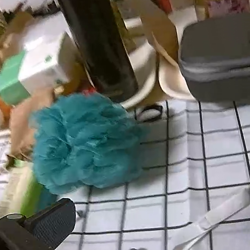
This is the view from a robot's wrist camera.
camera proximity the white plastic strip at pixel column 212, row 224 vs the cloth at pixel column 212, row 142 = white plastic strip
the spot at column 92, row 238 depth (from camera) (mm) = 293
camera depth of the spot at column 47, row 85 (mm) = 447
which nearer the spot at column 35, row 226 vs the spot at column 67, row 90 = spot at column 35, row 226
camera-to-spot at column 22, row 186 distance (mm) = 332
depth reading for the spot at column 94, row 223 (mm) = 306
